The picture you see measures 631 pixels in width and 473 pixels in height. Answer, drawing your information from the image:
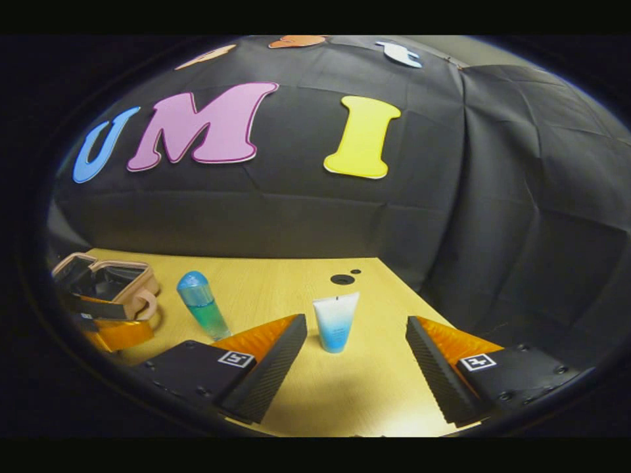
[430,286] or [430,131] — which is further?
[430,286]

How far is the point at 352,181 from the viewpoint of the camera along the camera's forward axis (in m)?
0.503

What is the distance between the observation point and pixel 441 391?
0.181 ft

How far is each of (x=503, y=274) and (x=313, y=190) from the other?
2.044ft

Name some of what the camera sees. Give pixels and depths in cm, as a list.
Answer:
- white tube (335, 322): 21.5 cm

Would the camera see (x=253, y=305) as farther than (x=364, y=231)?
No

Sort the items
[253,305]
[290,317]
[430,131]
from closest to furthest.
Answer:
[290,317]
[253,305]
[430,131]

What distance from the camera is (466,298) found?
0.532 m

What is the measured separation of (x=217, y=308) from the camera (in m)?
0.226

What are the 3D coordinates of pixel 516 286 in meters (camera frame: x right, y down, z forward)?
(0.584, 0.168, 0.382)

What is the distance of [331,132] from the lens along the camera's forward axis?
0.450 metres

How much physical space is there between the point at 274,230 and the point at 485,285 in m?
0.661

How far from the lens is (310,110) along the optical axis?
1.378 ft

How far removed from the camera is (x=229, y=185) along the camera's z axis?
1.455 feet

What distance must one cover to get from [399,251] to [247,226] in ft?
1.512

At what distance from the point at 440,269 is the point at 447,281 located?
0.196 feet

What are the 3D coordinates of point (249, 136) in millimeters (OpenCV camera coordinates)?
(-161, -253, 410)

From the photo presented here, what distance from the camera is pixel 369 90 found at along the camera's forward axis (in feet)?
1.405
